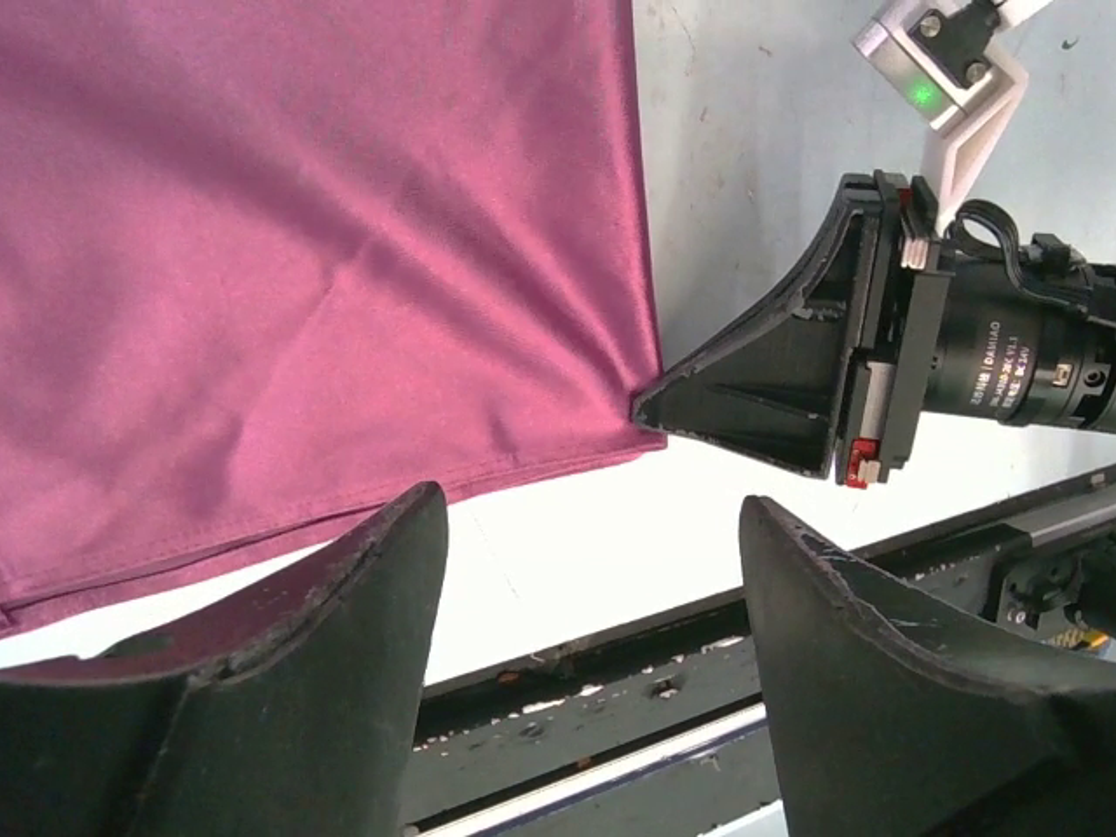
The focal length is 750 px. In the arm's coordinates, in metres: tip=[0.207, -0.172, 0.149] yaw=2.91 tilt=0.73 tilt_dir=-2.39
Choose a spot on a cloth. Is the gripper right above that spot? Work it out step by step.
Cloth: pixel (251, 248)
Where the gripper would land: (416, 370)
Gap right in the picture ≈ -0.050 m
Gap up in the picture ≈ 0.046 m
Picture right, in the arm's axes = (cos(yaw), sin(yaw)) = (cos(2.91), sin(2.91)) = (-0.973, 0.230)
Picture up, in the arm's axes = (-sin(yaw), cos(yaw)) = (-0.230, -0.973)
Move = gap right × picture right + gap up × picture up = -0.050 × (-0.973, 0.230) + 0.046 × (-0.230, -0.973) = (0.038, -0.056) m
Target = tip + move = (0.207, -0.172) + (0.038, -0.056) = (0.245, -0.228) m
Distance to move = √(0.038² + (-0.056)²) = 0.068 m
Lined up (within 0.02 m)? 0.068 ≥ 0.02, so no
